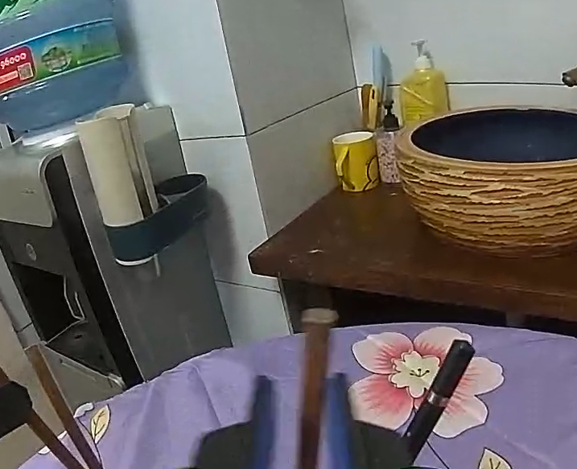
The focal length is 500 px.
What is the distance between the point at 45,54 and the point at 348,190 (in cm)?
63.2

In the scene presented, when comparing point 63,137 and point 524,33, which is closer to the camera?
point 63,137

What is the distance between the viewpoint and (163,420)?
1.535 feet

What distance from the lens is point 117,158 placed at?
674 mm

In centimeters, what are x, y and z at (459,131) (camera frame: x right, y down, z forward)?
(30.7, -18.8, 84.0)

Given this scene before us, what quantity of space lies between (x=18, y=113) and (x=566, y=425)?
2.909ft

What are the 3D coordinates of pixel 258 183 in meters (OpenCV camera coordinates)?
(-0.051, -0.087, 0.842)

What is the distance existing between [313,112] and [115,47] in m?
0.398

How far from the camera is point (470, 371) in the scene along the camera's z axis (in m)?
0.457

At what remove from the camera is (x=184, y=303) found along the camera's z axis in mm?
946

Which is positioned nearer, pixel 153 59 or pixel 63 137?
pixel 63 137

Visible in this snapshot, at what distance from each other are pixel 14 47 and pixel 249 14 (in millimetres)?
394

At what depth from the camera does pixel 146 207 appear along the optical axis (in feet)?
2.383

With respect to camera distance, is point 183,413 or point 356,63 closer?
point 183,413

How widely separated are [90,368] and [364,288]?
549mm

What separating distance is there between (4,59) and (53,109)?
126mm

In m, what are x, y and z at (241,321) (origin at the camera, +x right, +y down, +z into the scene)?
(-0.099, 0.182, 1.027)

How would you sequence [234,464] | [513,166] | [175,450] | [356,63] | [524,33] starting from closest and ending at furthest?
[234,464]
[175,450]
[513,166]
[524,33]
[356,63]

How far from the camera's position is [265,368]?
0.512m

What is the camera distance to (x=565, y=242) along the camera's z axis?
58.9 centimetres

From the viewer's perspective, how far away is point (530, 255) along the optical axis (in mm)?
615

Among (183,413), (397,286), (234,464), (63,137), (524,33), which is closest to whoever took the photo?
(234,464)

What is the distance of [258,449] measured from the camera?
0.091 metres
